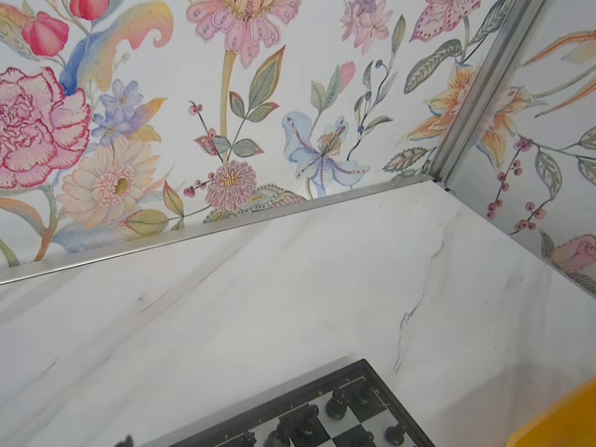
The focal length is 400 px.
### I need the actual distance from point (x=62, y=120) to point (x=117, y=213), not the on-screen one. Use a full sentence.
The distance of point (x=62, y=120) from point (x=117, y=213) is about 0.147 m.

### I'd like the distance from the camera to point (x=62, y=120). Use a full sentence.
The camera is separated from point (x=62, y=120) by 0.412 m.

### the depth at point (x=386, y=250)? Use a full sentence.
Relative to the camera, point (x=386, y=250) sits at a depth of 0.648 m.

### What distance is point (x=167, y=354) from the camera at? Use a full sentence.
From the lens, point (x=167, y=354) is about 0.413 m away.

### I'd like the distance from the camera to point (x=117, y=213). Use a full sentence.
In camera coordinates, point (x=117, y=213) has a depth of 0.520 m.

